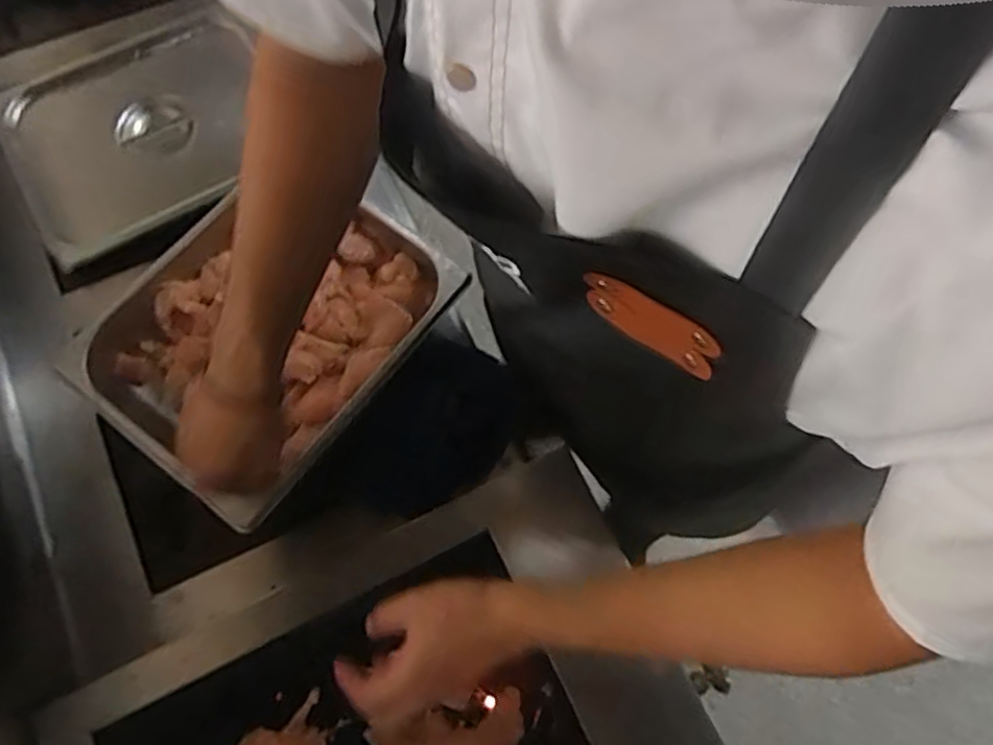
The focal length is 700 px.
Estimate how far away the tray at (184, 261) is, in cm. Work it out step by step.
Edge pixels: (379, 210), (157, 467)
Physical size ≈ 34.1 cm
Apparent size = √((379 - 157)² + (467 - 210)²) = 340 px
Distance = focal length · physical size / apparent size = 700 · 34.1 / 340 = 70.2 cm
